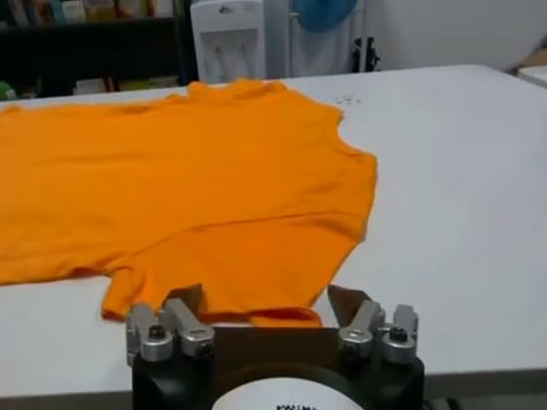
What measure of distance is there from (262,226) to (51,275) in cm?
15.6

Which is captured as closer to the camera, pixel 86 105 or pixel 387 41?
pixel 86 105

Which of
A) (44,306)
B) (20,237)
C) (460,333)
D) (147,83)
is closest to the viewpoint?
(460,333)

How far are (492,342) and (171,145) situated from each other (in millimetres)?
372

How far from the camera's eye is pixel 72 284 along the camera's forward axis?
243 millimetres

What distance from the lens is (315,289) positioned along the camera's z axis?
23.1cm

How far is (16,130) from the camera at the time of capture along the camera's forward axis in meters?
0.512

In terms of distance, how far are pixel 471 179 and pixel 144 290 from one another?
0.297 metres

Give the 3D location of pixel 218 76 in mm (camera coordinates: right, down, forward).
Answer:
(-241, -563, 1605)

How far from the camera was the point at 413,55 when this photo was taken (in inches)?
76.78

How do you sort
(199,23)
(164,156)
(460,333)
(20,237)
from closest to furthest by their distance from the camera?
1. (460,333)
2. (20,237)
3. (164,156)
4. (199,23)

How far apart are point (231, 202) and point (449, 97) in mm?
398

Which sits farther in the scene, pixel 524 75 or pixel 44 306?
pixel 524 75

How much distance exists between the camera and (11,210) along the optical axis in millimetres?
325

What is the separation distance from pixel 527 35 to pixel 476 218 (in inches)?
84.85

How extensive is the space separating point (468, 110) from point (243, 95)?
317 millimetres

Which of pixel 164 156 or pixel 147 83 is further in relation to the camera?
pixel 147 83

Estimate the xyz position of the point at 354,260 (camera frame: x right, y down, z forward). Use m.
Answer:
(0.055, 0.038, 0.258)

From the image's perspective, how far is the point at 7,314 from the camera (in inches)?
8.68

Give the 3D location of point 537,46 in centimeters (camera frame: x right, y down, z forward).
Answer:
(133.1, -80.2, 196.0)

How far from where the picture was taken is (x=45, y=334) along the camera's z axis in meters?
0.207

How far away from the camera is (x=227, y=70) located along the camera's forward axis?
62.96 inches

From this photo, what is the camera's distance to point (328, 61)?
1932mm
